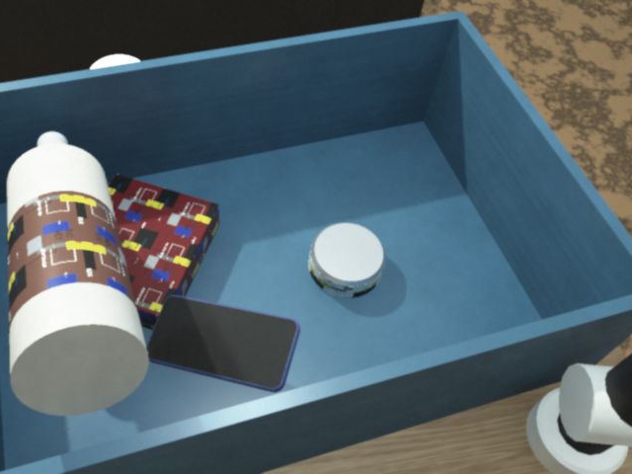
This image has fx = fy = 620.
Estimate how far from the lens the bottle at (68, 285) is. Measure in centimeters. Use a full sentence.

As far as I can tell, the bottle at (68, 285) is 40.6 cm from the camera.

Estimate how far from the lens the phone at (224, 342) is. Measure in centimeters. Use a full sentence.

As far as I can tell, the phone at (224, 342) is 58.7 cm from the camera.

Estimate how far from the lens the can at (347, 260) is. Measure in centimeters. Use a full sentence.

As far as I can tell, the can at (347, 260) is 69.1 cm from the camera.

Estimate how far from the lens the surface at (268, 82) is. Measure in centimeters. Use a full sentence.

As far as I can tell, the surface at (268, 82) is 71.8 cm from the camera.

